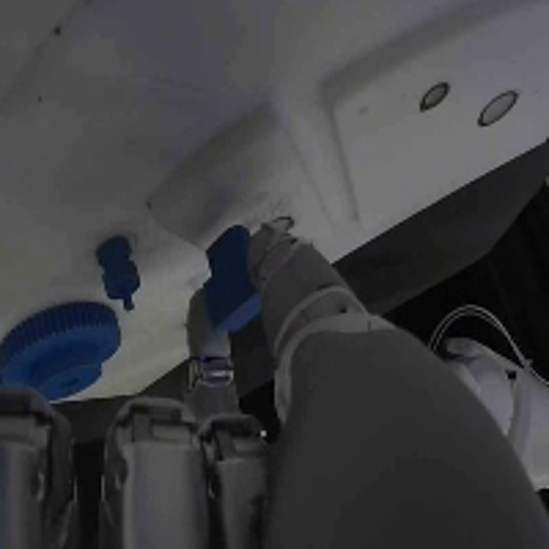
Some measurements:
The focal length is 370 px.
**Question:** How much is the distance from pixel x=396, y=127 to pixel x=300, y=160 (mm)? No need to be exact. Return JSON.
**Answer:** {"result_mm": 42}

**Question:** How far away does pixel x=479, y=218 sit from the point where this was shot (mm)? No need to be exact. Return JSON.
**Answer:** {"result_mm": 361}

**Question:** depth from camera for pixel x=473, y=102
Answer in mm. No need to be exact. Return JSON.
**Answer:** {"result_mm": 148}

**Question:** How far into the scene is pixel x=300, y=160, counting from the camera (mm)? No need to be exact. Return JSON.
**Answer:** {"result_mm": 142}

**Question:** what depth is pixel x=155, y=100 at
Answer in mm. No need to be exact. Return JSON.
**Answer:** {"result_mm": 96}

